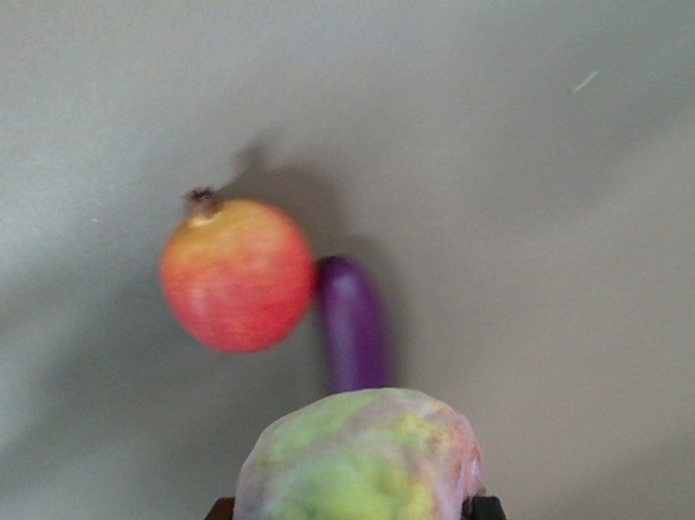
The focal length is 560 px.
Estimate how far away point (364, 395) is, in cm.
15.0
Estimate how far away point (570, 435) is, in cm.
41.1
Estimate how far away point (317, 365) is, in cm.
36.5
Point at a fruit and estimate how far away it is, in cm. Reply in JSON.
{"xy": [238, 268], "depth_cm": 25.7}
